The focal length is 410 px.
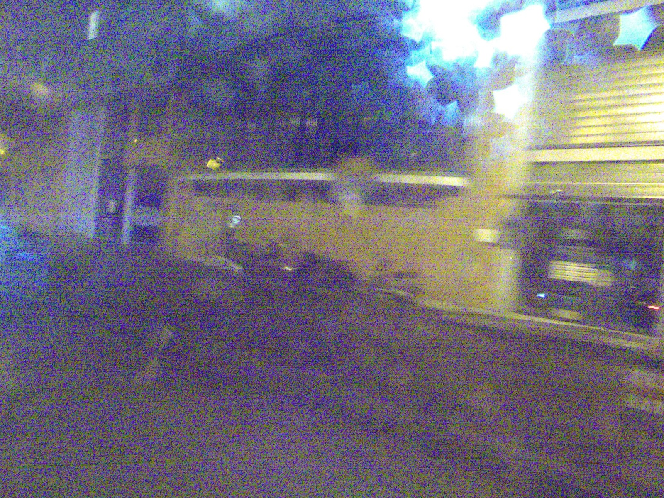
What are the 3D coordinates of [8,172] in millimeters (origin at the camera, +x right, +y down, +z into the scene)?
(-21710, -4915, 29281)

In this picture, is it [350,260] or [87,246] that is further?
[87,246]

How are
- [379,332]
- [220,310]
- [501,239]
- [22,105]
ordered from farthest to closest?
[22,105], [501,239], [220,310], [379,332]

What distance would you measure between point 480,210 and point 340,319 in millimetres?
4726

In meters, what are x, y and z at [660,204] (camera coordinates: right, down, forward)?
(5.79, -0.75, 6.85)

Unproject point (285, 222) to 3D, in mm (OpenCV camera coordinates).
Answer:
(-1561, -865, 14133)

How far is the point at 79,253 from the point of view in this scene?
1568 centimetres

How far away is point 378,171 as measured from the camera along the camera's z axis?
11210mm

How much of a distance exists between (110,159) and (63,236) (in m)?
5.41

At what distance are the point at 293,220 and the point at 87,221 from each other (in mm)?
12933

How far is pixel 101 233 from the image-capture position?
23214 millimetres

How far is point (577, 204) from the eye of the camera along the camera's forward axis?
759 cm

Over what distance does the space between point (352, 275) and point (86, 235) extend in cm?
2123

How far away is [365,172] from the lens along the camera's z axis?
11398 mm

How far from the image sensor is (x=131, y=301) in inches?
311

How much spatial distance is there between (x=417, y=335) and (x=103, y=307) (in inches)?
217

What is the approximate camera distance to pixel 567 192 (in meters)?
9.27

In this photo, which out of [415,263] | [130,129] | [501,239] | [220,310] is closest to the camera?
[220,310]

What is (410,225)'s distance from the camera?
11.3 metres

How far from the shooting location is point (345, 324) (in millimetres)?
7601

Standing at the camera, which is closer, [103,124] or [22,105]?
[103,124]

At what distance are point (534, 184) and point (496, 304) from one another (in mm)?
2971

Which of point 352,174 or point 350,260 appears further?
point 350,260
